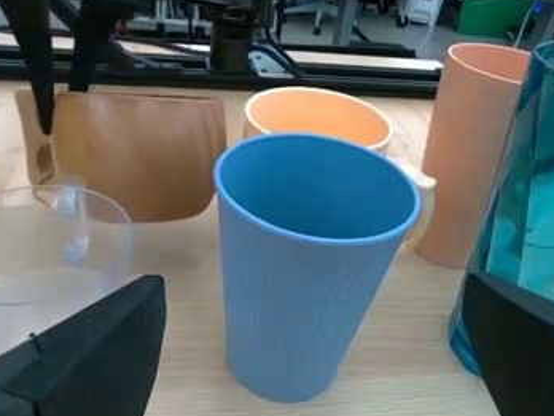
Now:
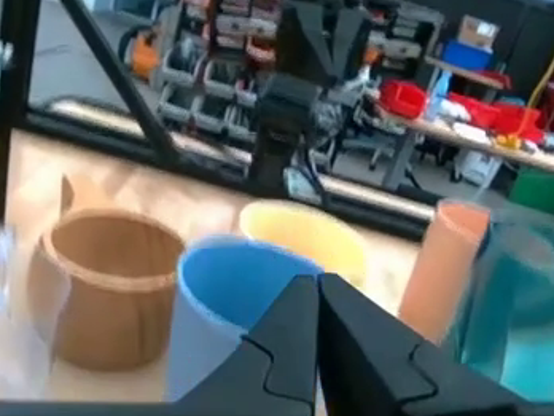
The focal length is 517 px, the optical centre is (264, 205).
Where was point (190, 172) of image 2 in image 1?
[148, 79]
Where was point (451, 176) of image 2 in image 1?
[397, 21]
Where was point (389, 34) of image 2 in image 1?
out of view
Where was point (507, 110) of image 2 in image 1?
out of view
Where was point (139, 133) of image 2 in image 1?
[82, 49]
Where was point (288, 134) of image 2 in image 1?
[244, 13]
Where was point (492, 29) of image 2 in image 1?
out of view
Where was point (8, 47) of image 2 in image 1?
out of view
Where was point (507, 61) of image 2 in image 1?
out of view
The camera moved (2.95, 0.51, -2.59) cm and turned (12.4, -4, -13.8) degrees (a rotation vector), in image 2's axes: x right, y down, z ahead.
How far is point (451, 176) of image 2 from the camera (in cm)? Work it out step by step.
Match in image 1: (397, 21)
Lens distortion: small
With the camera's turn undone = (397, 21) rotated by (-12.4, 4, 13.8) degrees = (455, 176)
Shift in x = 455 − 451 = 4 px, too small to triangulate
Depth by eye ≈ 421.3 cm
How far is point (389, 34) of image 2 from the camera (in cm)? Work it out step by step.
Match in image 1: out of view, so can't triangulate
Depth by eye ≈ 44.0 cm
